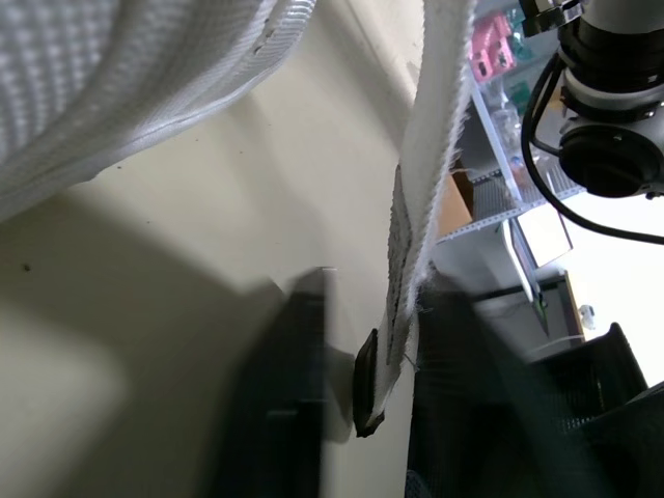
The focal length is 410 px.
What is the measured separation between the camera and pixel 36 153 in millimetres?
55

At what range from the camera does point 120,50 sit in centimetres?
6.1

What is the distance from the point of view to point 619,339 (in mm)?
380

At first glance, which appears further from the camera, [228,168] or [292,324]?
[228,168]

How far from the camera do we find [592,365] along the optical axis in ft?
1.283

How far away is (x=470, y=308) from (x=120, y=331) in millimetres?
59

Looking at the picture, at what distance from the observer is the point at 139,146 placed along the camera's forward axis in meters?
0.077

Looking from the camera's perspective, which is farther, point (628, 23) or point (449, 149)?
point (628, 23)

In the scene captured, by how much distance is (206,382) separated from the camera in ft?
0.240

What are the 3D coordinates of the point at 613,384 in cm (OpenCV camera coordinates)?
(25.1, 12.1, 36.0)

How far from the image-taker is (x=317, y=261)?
0.391 feet

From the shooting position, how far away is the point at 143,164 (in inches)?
3.00

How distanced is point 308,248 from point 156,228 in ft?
0.162

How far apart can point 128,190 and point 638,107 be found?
0.891 feet

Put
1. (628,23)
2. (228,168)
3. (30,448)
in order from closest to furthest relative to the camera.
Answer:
(30,448) → (228,168) → (628,23)

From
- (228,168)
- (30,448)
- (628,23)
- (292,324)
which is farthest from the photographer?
(628,23)

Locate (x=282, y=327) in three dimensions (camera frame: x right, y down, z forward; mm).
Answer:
(-9, 14, 76)

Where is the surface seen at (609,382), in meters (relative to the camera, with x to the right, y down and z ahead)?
(0.251, 0.121, 0.366)

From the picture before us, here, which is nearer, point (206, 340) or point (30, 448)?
point (30, 448)

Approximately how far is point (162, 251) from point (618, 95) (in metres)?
0.258

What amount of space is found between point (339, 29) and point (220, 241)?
0.160m

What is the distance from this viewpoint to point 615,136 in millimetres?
242
